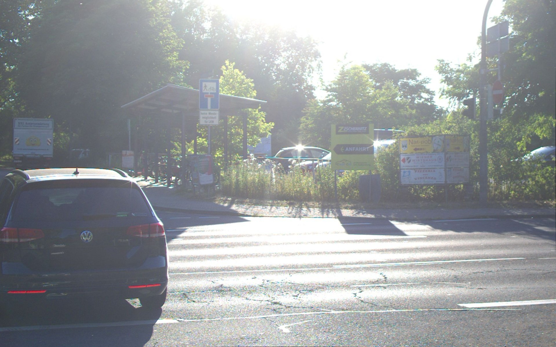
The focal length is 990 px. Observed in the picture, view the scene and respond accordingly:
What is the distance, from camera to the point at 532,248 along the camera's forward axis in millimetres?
17144

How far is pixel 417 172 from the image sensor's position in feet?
88.5

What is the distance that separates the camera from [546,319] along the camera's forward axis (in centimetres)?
987

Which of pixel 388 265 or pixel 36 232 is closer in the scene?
pixel 36 232

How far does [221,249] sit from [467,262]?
4.51 meters

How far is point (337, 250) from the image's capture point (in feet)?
55.5

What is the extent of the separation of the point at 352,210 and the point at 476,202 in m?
3.89

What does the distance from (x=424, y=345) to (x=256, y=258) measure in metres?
7.65

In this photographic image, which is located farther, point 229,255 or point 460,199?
point 460,199

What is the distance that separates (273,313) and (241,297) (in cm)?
120

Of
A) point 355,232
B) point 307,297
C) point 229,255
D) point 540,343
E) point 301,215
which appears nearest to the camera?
point 540,343

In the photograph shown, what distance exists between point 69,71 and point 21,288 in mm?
57405

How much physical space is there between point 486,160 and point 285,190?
19.1 ft

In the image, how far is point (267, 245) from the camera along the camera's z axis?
58.7 ft

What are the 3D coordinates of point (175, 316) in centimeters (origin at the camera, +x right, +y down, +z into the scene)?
(-99, 143, 973)

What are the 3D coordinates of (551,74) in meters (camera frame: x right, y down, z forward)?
(7.27, -2.51, 26.24)

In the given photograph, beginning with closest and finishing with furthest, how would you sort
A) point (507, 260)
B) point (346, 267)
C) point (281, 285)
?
point (281, 285) < point (346, 267) < point (507, 260)

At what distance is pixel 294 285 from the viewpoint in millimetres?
12383

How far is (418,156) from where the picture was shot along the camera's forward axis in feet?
88.3

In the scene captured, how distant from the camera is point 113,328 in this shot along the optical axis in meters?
9.43

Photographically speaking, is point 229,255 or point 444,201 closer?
point 229,255

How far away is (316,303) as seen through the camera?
1099cm

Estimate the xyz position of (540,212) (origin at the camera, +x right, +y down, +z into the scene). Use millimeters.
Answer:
(6638, 1065, 24891)
